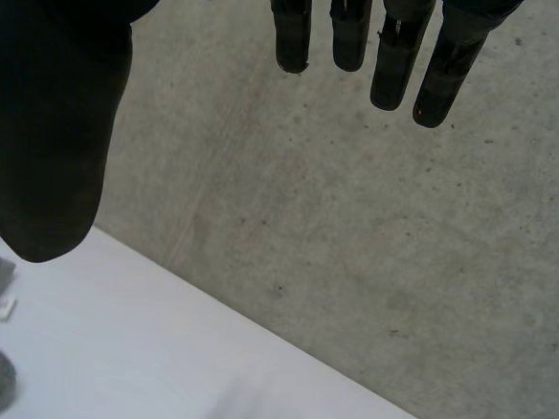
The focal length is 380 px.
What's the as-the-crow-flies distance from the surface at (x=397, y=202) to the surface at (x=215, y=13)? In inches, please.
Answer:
approximately 18.3 inches
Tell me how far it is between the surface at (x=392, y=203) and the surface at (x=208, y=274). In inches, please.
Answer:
approximately 13.9 inches
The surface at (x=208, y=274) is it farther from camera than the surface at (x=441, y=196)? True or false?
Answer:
true
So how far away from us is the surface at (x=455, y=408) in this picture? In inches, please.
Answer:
approximately 24.0 inches
